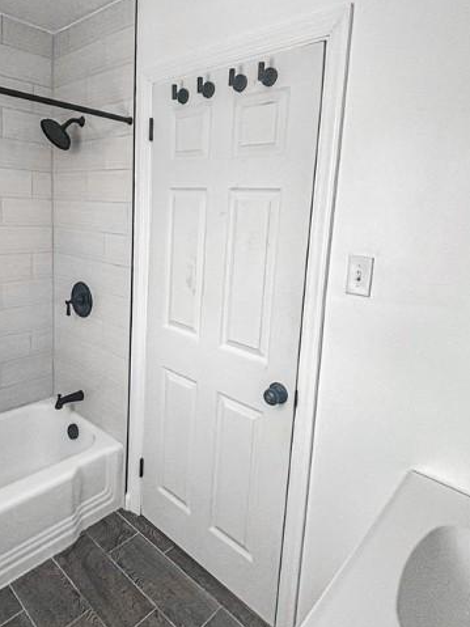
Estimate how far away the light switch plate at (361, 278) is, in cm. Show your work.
Endpoints: (362, 255), (357, 296)
Real size ≈ 12.1 cm
Size in pixels = √((362 − 357)² + (296 − 255)²) = 41 px
Focal length ≈ 400 px
Distance = focal length × real size / size in pixels = 400 × 12.1 / 41 = 118.0 cm
